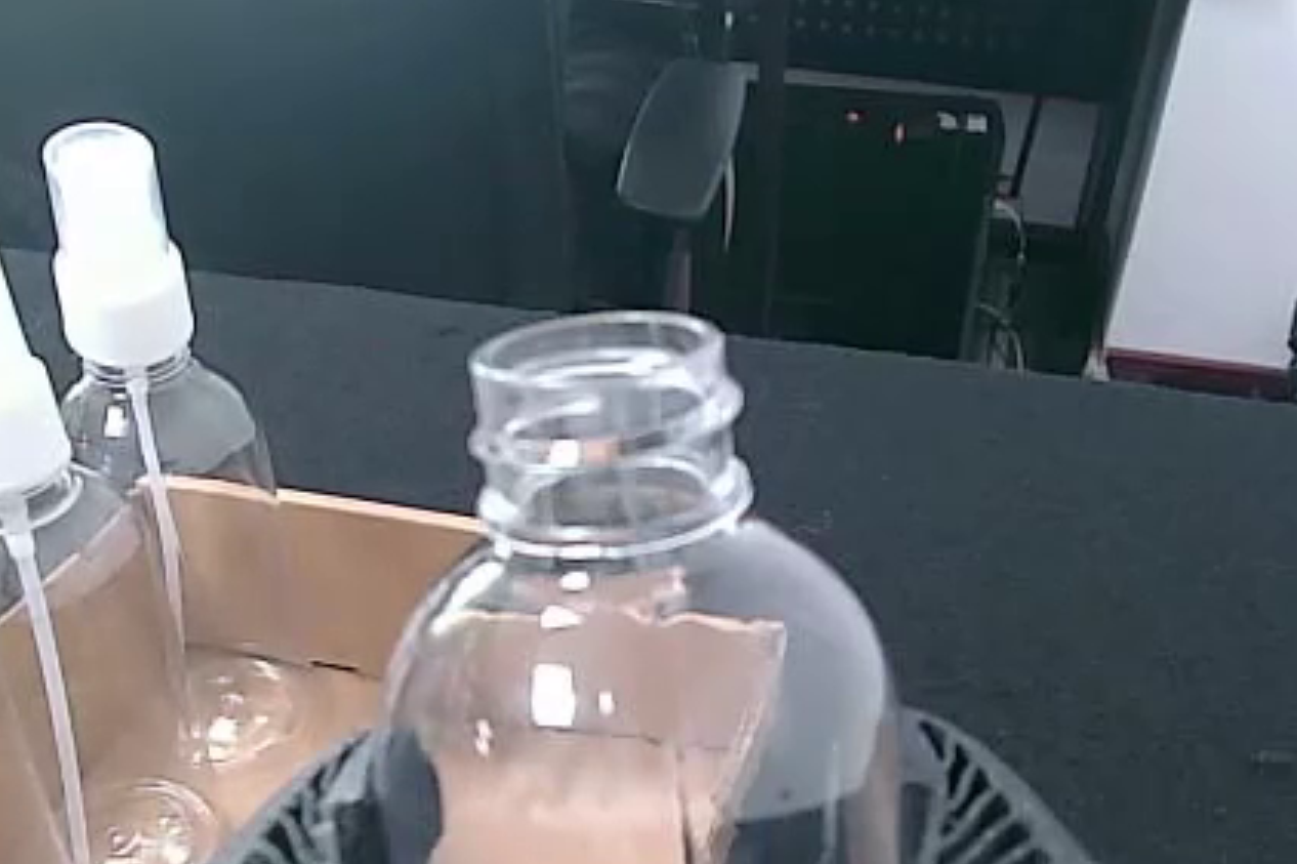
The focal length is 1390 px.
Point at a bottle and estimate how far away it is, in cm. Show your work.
Pixel: (643, 690)
Edge pixels: (442, 797), (896, 785)
Apparent size = sqrt((896 - 442)**2 + (797 - 785)**2) = 454 px
Physical size ~ 3.7 cm
Distance = focal length * physical size / apparent size = 1390 * 3.7 / 454 = 11.3 cm
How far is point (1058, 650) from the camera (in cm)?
36.4
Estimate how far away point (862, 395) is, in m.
0.466
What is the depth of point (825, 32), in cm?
165.8
